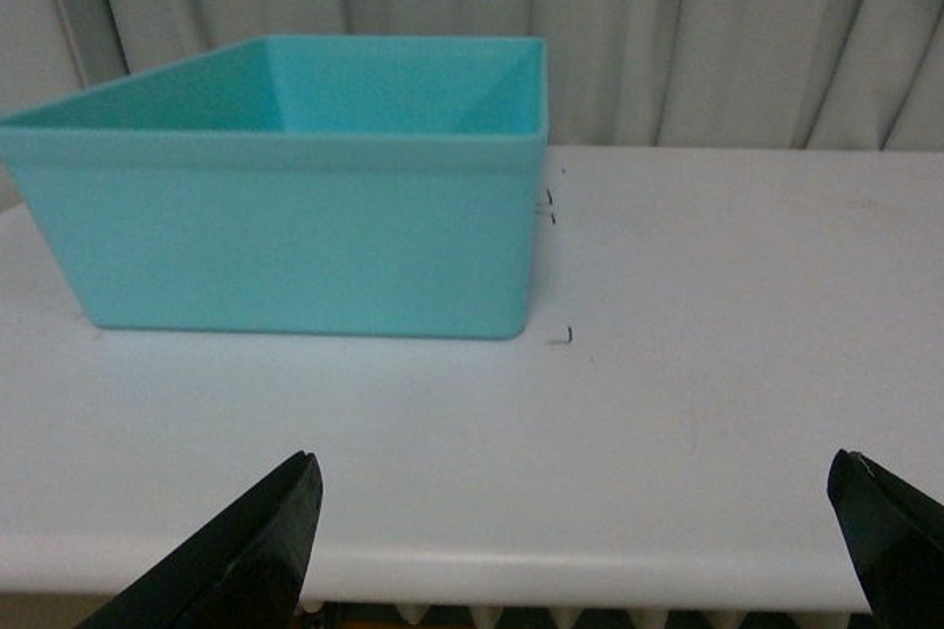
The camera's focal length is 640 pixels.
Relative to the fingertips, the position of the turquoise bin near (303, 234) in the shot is higher.
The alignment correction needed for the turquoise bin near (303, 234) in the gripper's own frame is 11.1 centimetres left and 5.1 centimetres down.
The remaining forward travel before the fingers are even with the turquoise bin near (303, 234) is 21.9 centimetres.
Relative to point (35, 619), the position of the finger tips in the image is higher.
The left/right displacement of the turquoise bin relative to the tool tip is 11.1 centimetres left.
